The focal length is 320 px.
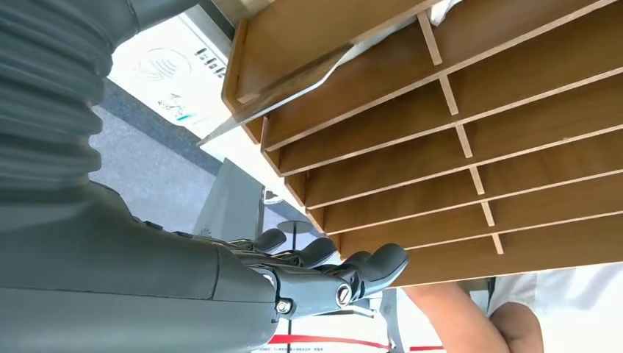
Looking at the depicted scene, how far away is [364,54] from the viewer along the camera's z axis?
17.0 cm

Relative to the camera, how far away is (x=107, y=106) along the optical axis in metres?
1.472

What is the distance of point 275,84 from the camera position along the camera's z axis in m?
0.156
